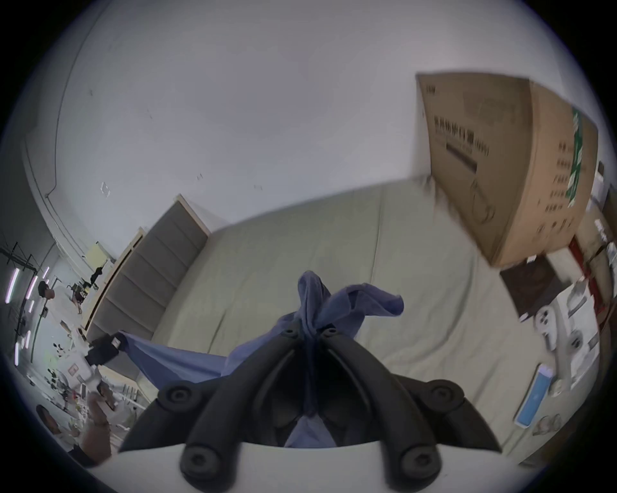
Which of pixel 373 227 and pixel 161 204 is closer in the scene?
pixel 373 227

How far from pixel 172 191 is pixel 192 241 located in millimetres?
414

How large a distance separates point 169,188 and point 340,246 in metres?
1.255

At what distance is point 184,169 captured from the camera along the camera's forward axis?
922mm

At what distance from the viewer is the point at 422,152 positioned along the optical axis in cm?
69.8

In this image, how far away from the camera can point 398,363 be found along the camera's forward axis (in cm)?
32.4

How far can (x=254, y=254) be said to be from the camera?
82.3 centimetres

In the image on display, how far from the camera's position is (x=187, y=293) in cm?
83.1

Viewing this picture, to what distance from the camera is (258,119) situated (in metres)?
0.705

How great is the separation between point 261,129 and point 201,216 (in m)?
0.798

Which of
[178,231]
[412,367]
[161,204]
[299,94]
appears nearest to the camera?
[412,367]

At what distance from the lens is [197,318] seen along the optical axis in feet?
2.171

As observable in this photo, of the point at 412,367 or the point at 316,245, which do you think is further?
the point at 316,245

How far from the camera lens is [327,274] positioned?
23.01 inches

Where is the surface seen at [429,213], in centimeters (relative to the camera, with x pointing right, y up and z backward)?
(46.1, 12.8, -59.2)

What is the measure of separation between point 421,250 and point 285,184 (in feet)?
2.439

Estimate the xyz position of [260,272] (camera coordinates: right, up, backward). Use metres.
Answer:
(-0.194, -0.105, -0.716)

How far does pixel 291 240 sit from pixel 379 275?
41.3cm

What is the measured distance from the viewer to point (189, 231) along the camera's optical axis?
43.08 inches

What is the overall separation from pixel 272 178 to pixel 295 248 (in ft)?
1.464

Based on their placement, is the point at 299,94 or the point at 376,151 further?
the point at 376,151

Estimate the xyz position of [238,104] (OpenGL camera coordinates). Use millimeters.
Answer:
(-331, 670, -648)

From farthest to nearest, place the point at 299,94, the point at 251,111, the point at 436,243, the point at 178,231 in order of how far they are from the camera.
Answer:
the point at 178,231 > the point at 251,111 > the point at 299,94 > the point at 436,243
